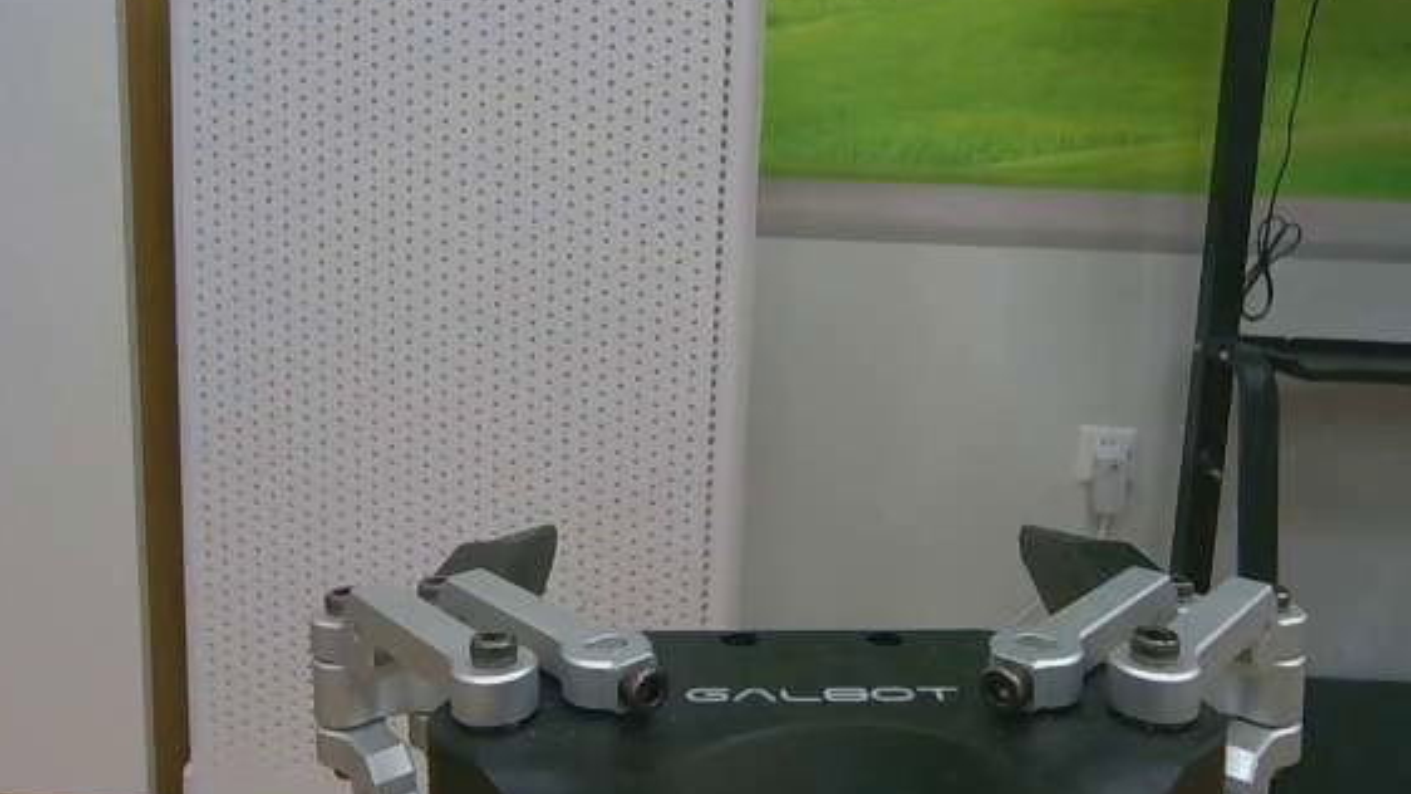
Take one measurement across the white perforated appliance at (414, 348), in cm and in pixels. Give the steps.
Actual size ≈ 54.7 cm
Edge pixels: (180, 343), (747, 357)
Apparent size = √((747 - 180)² + (357 - 343)²) = 567 px
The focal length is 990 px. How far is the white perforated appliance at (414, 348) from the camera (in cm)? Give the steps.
Distance from the camera = focal length · actual size / apparent size = 990 · 54.7 / 567 = 95.5 cm
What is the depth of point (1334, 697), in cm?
136.2
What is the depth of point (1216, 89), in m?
1.356
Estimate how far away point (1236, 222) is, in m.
1.244
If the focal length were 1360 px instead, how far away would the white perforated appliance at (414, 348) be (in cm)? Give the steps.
Distance from the camera = focal length · actual size / apparent size = 1360 · 54.7 / 567 = 131.2 cm
